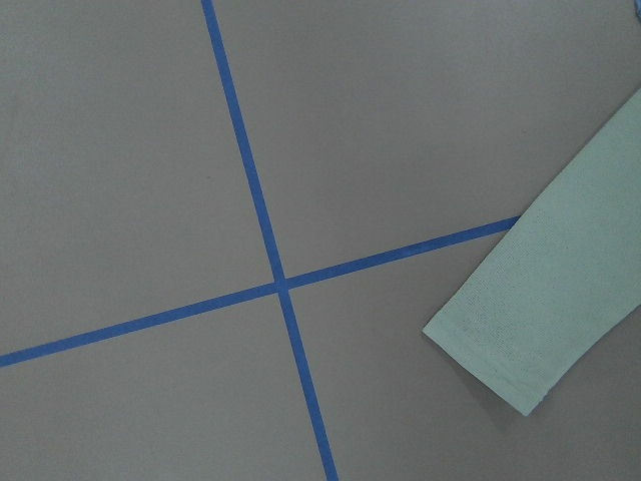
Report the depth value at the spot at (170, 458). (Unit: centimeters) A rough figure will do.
42 centimeters
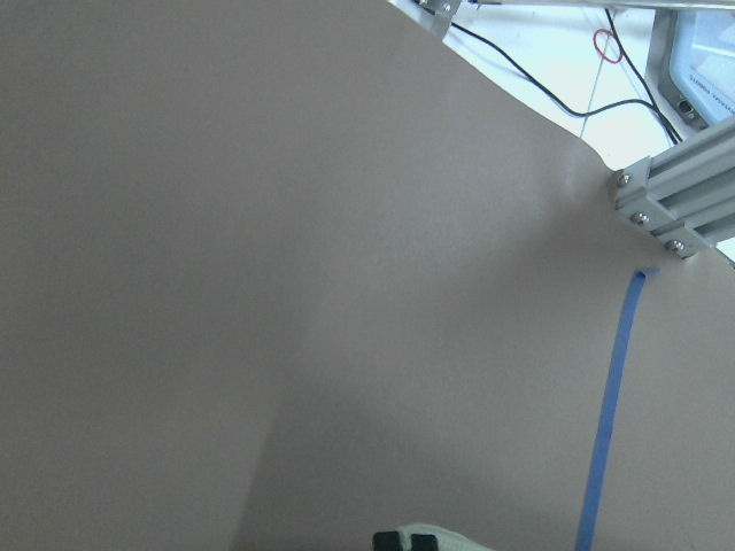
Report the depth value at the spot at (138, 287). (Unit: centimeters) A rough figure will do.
21 centimeters
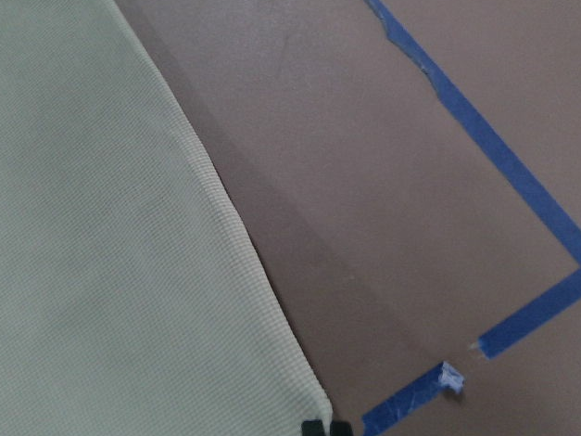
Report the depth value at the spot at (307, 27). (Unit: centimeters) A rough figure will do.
22 centimeters
